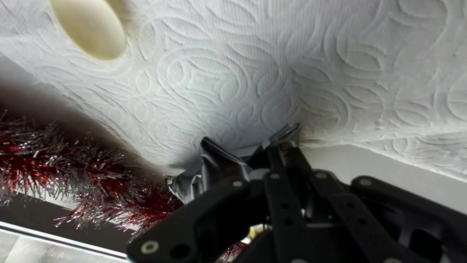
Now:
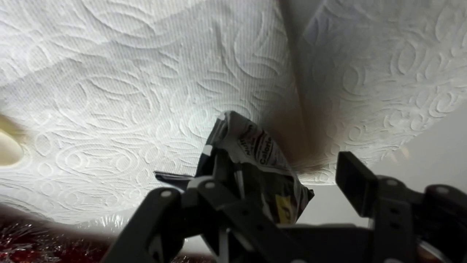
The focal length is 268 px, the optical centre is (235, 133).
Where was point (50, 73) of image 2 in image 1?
out of view
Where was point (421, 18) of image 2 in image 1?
out of view
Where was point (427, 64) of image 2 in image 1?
out of view
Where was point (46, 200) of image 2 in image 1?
[137, 127]
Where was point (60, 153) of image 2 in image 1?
[163, 57]
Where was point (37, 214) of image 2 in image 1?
[126, 142]
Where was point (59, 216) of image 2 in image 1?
[146, 150]
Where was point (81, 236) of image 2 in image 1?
[161, 181]
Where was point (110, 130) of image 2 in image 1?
[230, 27]
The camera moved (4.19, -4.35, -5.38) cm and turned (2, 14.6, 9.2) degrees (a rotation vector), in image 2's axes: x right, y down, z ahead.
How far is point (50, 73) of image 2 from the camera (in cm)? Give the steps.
Same point in image 1: out of view, so can't triangulate
Depth ≈ 14.3 cm
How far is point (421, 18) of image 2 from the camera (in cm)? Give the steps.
Same point in image 1: out of view, so can't triangulate
Depth ≈ 15.5 cm
